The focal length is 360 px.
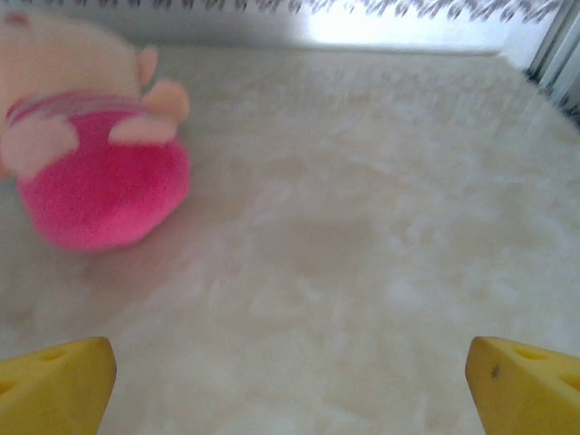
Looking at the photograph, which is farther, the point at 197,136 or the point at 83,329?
the point at 197,136

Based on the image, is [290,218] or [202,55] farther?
[202,55]

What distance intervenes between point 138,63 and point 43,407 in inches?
9.35

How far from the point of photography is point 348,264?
0.20 metres

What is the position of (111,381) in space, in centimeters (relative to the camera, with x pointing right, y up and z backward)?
(-4.7, -4.2, -9.3)

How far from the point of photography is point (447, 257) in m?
0.21

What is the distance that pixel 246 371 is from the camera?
0.16 m

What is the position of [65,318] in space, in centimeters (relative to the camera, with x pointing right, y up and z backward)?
(-11.3, -4.9, -17.7)

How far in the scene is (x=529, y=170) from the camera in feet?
0.89

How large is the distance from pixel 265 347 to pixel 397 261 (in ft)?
0.30

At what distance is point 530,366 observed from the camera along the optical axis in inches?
2.87

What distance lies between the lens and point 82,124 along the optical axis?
0.17 metres

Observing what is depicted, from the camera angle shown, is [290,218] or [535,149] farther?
[535,149]

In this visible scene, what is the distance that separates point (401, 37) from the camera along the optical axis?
41.6 cm

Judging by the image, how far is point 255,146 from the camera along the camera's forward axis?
0.28 meters

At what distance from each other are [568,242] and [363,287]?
5.48 inches

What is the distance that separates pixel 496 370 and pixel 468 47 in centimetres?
44.9

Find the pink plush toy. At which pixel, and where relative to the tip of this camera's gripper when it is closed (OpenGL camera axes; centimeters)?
[100,181], offset (-9.0, 5.4, -7.3)
